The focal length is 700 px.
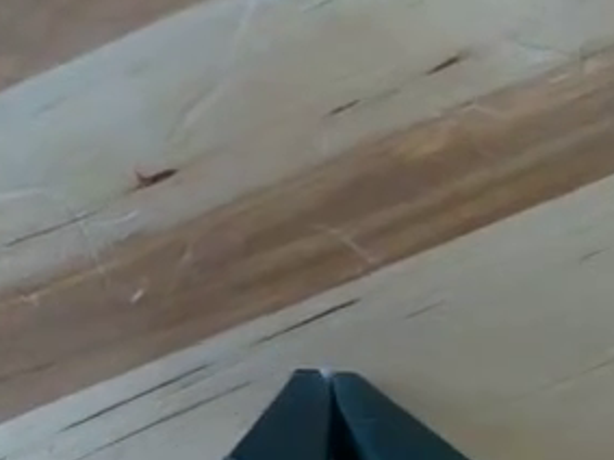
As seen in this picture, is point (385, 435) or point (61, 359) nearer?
point (385, 435)

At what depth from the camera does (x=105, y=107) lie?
0.094 meters

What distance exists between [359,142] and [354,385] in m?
0.034

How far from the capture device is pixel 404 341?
106mm

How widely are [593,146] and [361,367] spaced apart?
46 mm

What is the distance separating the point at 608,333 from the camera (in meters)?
0.108

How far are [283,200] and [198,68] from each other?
0.069 ft

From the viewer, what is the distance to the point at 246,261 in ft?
0.331

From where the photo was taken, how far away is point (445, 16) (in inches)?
3.75

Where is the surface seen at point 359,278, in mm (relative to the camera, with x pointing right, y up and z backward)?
(7, -7, -103)

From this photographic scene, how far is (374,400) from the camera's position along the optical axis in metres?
0.094

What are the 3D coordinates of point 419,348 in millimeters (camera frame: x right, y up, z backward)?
(17, -18, -106)

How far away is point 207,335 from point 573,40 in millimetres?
65

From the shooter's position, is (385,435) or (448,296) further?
(448,296)

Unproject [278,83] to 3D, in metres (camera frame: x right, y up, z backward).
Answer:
(-0.004, 0.019, -0.096)

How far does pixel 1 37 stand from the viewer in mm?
91

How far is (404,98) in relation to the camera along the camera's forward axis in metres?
0.097

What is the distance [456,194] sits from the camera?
10.1cm

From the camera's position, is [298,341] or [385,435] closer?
[385,435]

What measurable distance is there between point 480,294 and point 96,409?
61 mm

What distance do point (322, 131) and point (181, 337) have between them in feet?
0.119
